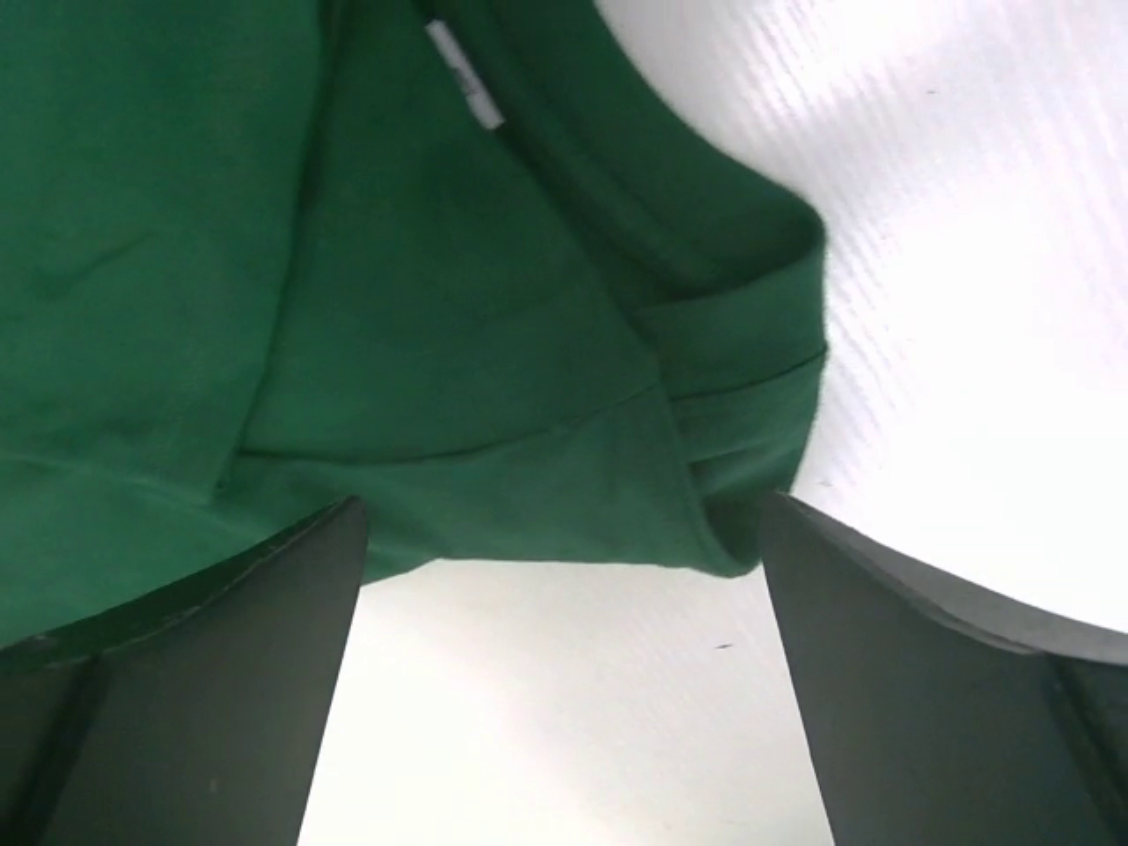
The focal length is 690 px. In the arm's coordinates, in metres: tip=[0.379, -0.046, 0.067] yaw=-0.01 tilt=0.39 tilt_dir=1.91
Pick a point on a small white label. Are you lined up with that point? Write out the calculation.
Small white label: at (462, 80)
Where the gripper would land: (585, 412)
Gap right in the picture ~ -0.028 m
Gap up in the picture ~ 0.083 m
Picture right, in the arm's axes = (cos(yaw), sin(yaw)) = (cos(-0.01), sin(-0.01)) = (1.000, -0.010)
Picture up, in the arm's axes = (-sin(yaw), cos(yaw)) = (0.010, 1.000)
Move = gap right * picture right + gap up * picture up = -0.028 * (1.000, -0.010) + 0.083 * (0.010, 1.000) = (-0.027, 0.083) m
Goal = tip + move = (0.379, -0.046) + (-0.027, 0.083) = (0.352, 0.037) m
Distance to move = sqrt((-0.027)**2 + 0.083**2) = 0.087 m
Lined up (within 0.02 m)? 0.087 >= 0.02, so no
